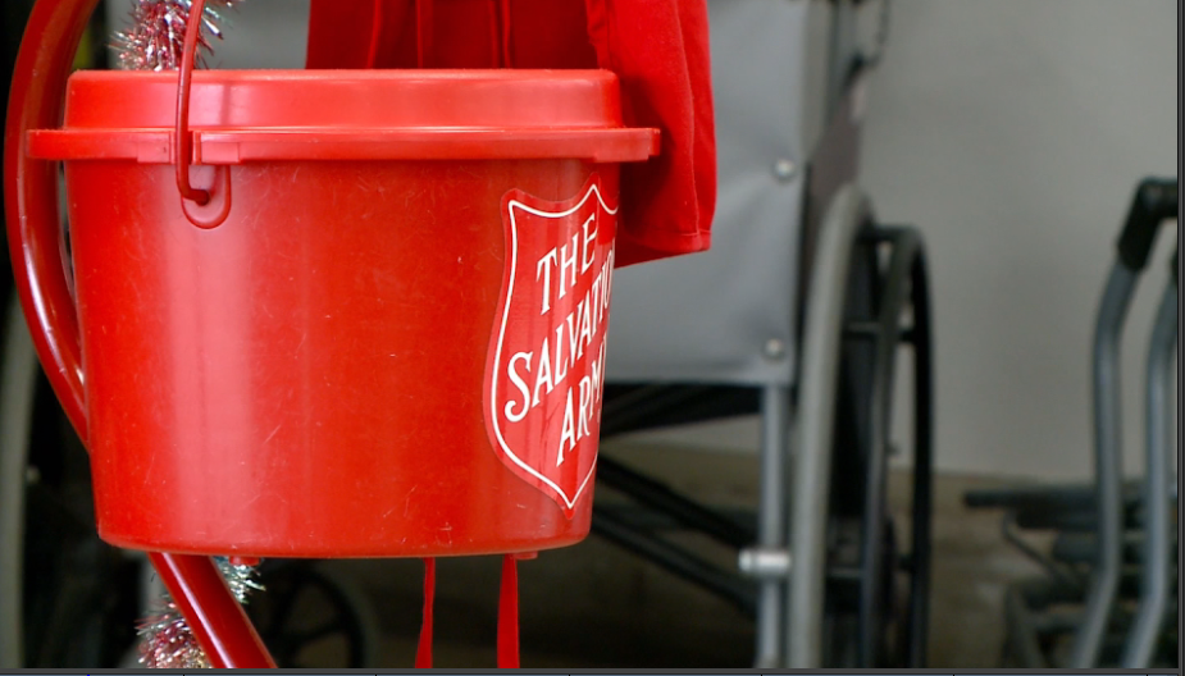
Prompt: Does the camera see the hand grip from a shorter distance than the bucket lid? Answer yes or no.
Response: no

Prompt: The bucket lid at <346, 115> is how far from the red plastic bucket at <345, 306>? Reply in plain English.
Response: The distance is about 8.3 cm.

Prompt: What's the camera's distance to point <181, 421>? Reply in plain English.
Response: Close to 82.5 cm.

Prompt: Give an estimate of the distance between point <514, 104> and the hand grip at <1147, 219>. Reply in plain English.
Response: approx 113.3 cm

